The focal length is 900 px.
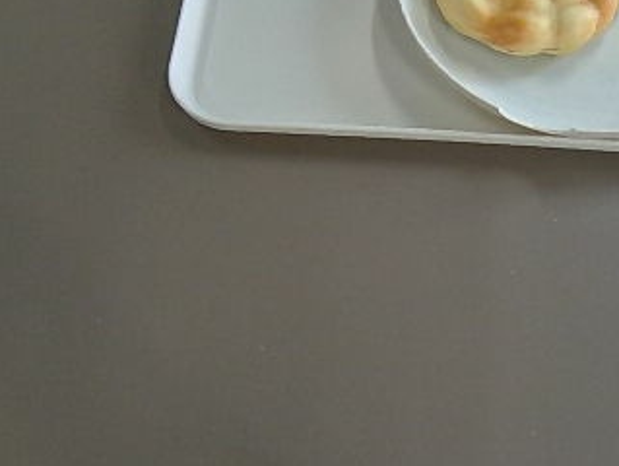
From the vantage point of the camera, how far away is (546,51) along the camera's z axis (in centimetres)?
45.3

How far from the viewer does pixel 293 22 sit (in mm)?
492

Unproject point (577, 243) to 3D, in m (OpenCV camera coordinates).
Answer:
(0.128, 0.005, 0.422)

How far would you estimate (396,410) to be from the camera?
395 millimetres

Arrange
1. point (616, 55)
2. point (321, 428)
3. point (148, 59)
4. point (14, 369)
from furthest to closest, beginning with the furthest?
point (148, 59) > point (616, 55) > point (14, 369) > point (321, 428)

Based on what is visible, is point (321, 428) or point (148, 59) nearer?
point (321, 428)

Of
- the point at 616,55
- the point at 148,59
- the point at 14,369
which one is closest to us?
the point at 14,369

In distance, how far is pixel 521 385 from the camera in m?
0.394

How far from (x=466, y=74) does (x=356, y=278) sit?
0.125 metres

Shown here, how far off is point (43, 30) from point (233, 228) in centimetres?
16.3

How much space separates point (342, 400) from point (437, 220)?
0.326 feet

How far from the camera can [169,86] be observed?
1.579 ft

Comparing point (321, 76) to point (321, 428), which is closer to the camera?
point (321, 428)

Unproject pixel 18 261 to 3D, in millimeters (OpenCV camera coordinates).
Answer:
(-137, 13, 444)

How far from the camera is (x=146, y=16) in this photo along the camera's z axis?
19.82 inches

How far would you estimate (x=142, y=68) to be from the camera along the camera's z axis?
0.488 metres

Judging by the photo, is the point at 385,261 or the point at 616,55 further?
the point at 616,55

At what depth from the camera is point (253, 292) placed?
0.426m

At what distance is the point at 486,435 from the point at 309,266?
0.372 feet

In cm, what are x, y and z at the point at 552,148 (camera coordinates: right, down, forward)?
(12.2, -4.3, 44.5)

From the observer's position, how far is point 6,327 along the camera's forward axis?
0.430 meters

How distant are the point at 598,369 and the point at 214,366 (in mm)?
173

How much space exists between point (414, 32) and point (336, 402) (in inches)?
7.46
